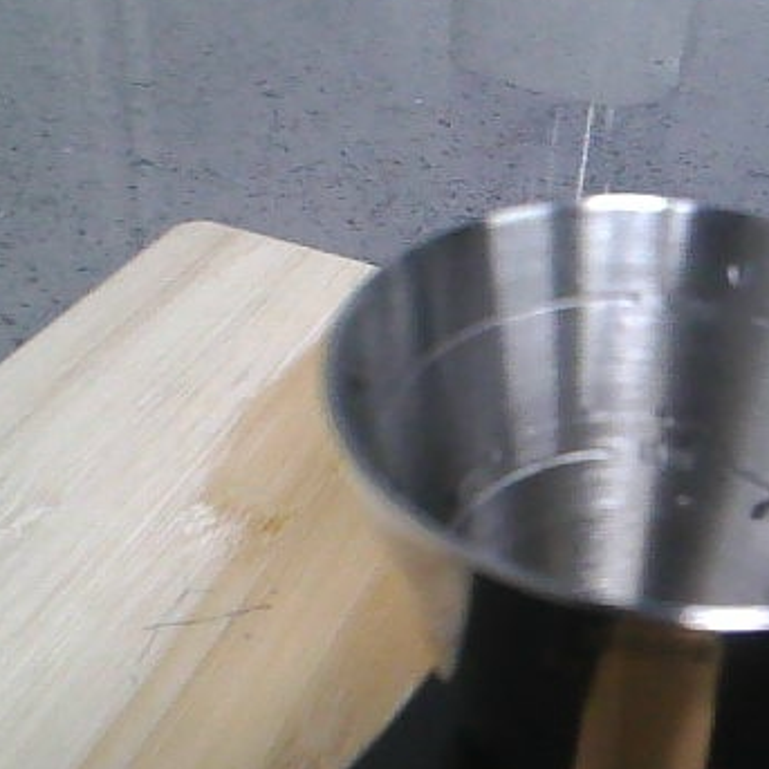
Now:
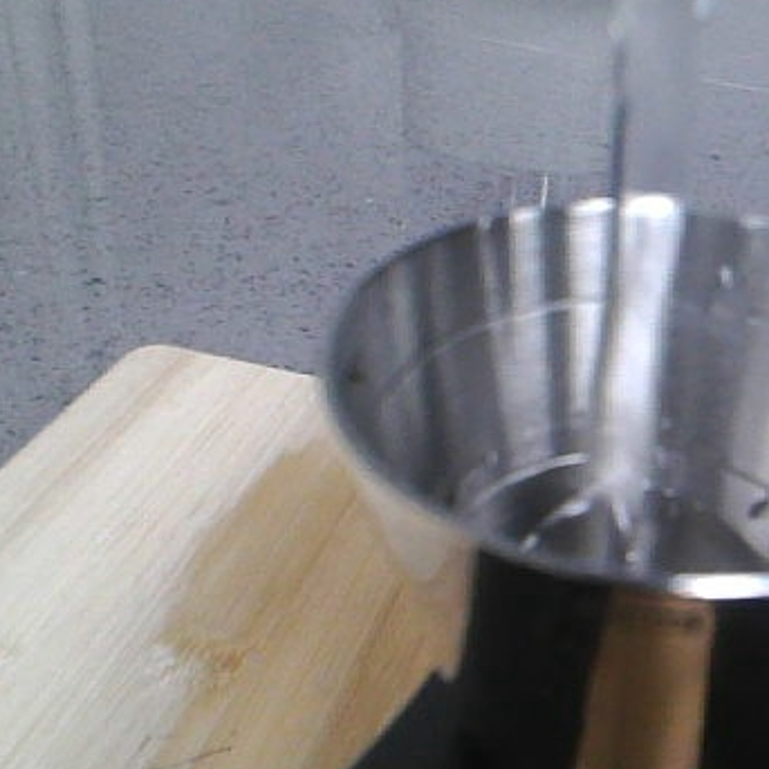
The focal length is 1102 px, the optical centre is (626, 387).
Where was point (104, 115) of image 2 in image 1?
[154, 4]
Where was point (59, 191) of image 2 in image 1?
[107, 74]
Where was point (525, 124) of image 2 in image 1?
[578, 37]
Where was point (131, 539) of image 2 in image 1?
[173, 403]
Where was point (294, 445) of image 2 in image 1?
hidden
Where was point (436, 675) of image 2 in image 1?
on the gripper
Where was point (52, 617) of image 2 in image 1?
[93, 471]
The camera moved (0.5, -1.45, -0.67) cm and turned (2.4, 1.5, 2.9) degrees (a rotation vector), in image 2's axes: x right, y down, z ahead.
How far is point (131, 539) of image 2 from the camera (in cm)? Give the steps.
Same point in image 1: (173, 403)
Lens distortion: small
With the camera's turn undone = (173, 403) rotated by (-2.4, -1.5, -2.9) degrees = (141, 474)
Parallax in y = 474 - 539 = -65 px
Pixels from centre = 474 - 387 = 87 px
Depth = (focal length × move down - pixels from centre × move ahead) / parallax = (1102 × (-1.45) - 87 × (-0.67)) / (-65) = (-1597.9 - (-58.29)) / (-65) = -1539.61 / (-65) = 23.7 cm
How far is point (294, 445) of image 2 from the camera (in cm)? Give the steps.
Same point in image 1: hidden, so can't triangulate
Estimated depth ≈ 27.7 cm
